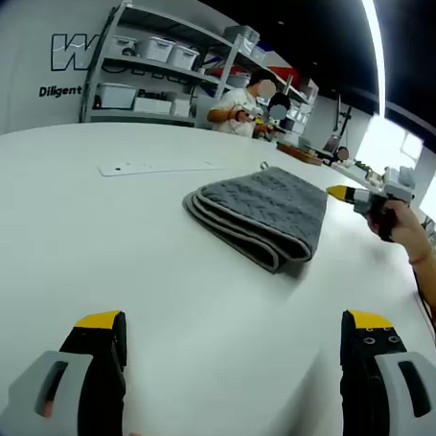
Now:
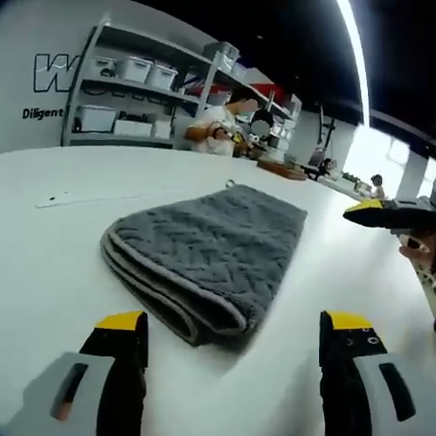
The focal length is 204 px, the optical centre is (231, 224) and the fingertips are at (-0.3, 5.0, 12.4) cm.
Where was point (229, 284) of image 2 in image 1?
[292, 233]
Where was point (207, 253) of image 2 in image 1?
[272, 215]
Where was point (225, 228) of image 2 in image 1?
[278, 200]
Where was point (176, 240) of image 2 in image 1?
[250, 205]
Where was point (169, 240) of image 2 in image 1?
[245, 205]
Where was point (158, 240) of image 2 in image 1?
[238, 205]
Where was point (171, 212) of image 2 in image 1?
[236, 185]
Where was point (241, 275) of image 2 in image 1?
[298, 230]
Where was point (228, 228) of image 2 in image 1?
[280, 200]
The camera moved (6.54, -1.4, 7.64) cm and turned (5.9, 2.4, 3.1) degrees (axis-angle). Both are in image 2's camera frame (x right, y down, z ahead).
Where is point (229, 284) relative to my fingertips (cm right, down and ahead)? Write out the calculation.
Match in image 1: (292, 233)
Lens distortion: too large to triangulate
Depth by eye ≈ 14.8 cm
Right of the camera = (x − centre x) × depth / focal length = (229 − 231) × 14.8 / 204 = -0.1 cm
Down from the camera = (y − centre y) × depth / focal length = (284 − 224) × 14.8 / 204 = 4.4 cm
From the fingertips = (right, down, depth) − fingertips = (-0.1, 4.4, 14.8) − (-0.3, 5.0, 12.4) = (0.2, -0.6, 2.4) cm
Between the fingers? no
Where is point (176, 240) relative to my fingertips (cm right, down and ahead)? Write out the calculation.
Match in image 1: (250, 205)
Lens distortion: small
Corrected for the turn = (250, 205) rotated by (-5.9, -2.4, -3.1) degrees = (241, 225)
Parallax in x = 241 − 176 = 65 px
Pixels from centre = 241 − 231 = 10 px
Depth = (focal length × move right − pixels from centre × move ahead) / parallax = (204 × 6.54 − 10 × 7.64) / 65 = (1334.16 − 76.4) / 65 = 1257.76 / 65 = 19.4 cm
Right of the camera = (x − centre x) × depth / focal length = (176 − 231) × 19.4 / 204 = -5.2 cm
Down from the camera = (y − centre y) × depth / focal length = (240 − 224) × 19.4 / 204 = 1.5 cm
From the fingertips = (right, down, depth) − fingertips = (-5.2, 1.5, 19.4) − (-0.3, 5.0, 12.4) = (-4.9, -3.5, 7.0) cm
Between the fingers? no
